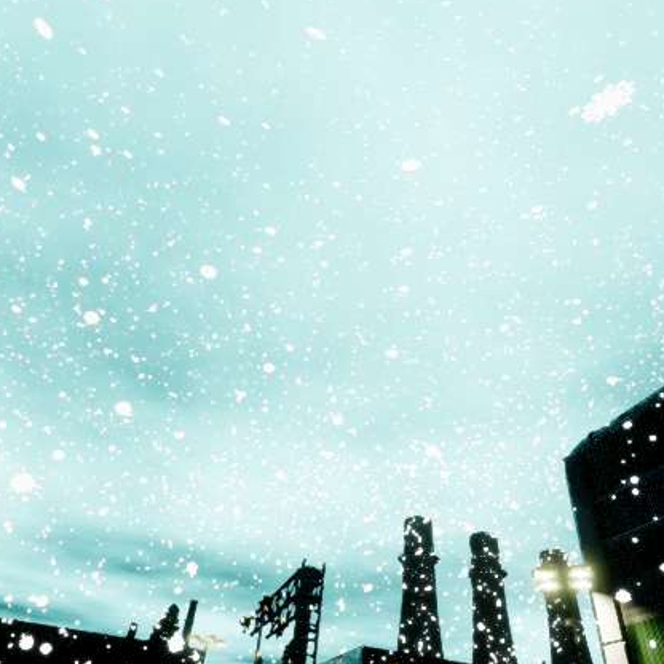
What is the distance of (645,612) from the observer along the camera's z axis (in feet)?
52.4

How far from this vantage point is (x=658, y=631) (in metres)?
15.3

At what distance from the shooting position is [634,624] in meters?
16.2

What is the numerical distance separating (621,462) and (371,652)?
2677 cm

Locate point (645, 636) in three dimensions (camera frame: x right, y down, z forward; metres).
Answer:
(10.42, 10.20, 15.66)

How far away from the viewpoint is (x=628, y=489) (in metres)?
18.5

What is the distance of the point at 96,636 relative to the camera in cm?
3878

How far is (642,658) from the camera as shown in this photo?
15.5 m

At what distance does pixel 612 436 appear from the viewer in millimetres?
20133

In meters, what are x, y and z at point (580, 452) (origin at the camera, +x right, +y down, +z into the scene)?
(10.70, 5.40, 21.26)

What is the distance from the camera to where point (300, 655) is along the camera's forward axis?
1603 cm

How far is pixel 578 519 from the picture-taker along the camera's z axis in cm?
1993

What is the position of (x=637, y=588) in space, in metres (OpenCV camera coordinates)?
(10.62, 9.02, 16.58)
